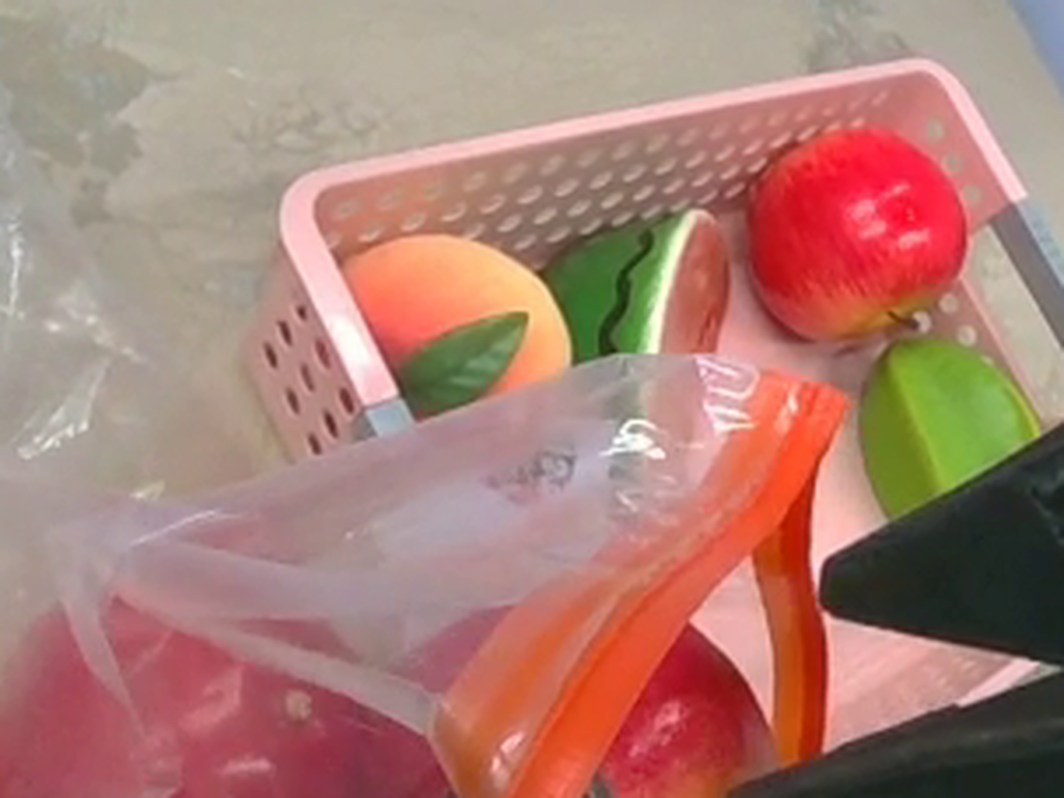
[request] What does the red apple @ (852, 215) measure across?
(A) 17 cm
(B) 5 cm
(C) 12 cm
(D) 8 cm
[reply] D
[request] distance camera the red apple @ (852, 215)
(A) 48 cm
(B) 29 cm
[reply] A
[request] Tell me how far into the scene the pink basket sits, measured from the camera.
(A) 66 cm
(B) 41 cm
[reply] B
